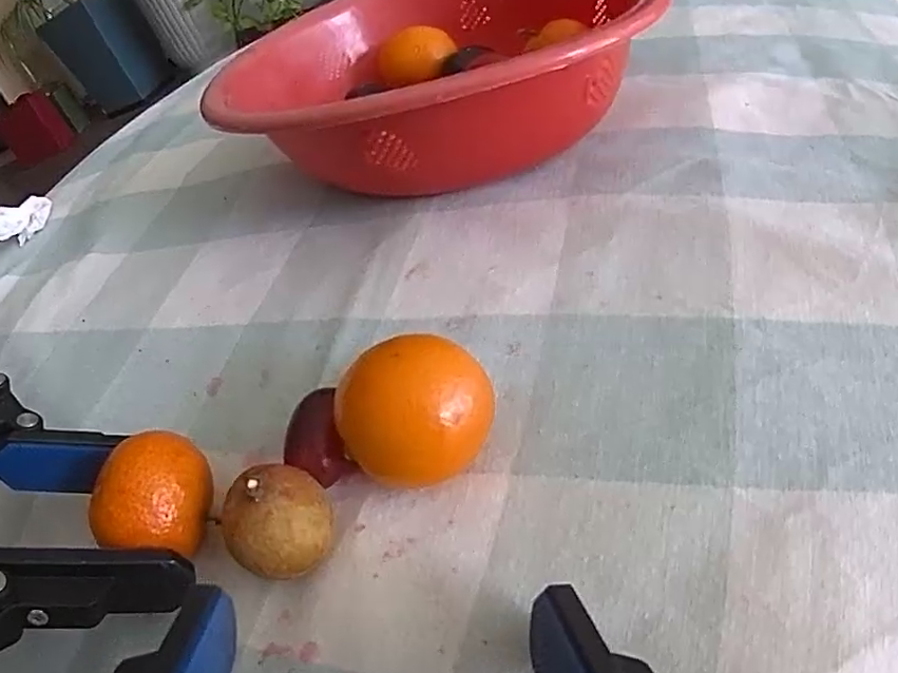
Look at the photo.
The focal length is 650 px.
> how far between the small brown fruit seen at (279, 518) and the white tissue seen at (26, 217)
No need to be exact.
Roughly 353 millimeters in a straight line.
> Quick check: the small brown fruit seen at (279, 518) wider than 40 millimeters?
no
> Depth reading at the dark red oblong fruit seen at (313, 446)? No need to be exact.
The depth is 162 millimeters.
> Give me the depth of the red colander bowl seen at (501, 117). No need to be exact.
Depth: 183 millimeters.
